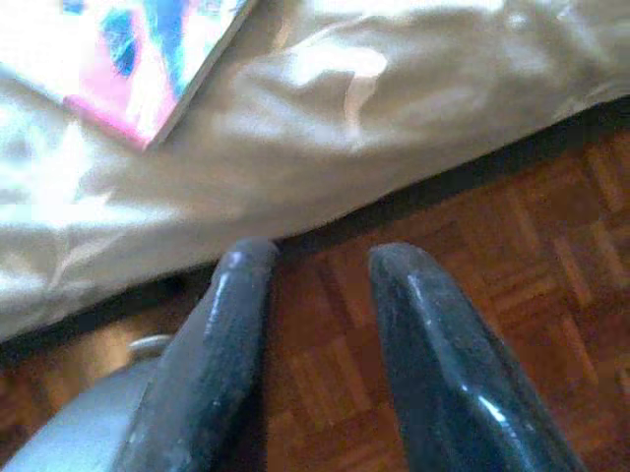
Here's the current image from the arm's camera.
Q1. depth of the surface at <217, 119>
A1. The camera depth at the surface at <217, 119> is 23cm.

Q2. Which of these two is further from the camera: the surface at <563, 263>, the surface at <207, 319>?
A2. From the camera's viewpoint, the farther of the surface at <563, 263> and the surface at <207, 319> is the surface at <563, 263>.

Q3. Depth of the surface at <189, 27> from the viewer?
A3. Measured from the camera, the surface at <189, 27> is 22cm away.

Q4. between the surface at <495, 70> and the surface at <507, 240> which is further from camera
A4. Of the surface at <495, 70> and the surface at <507, 240>, the one sitting further away is the surface at <507, 240>.

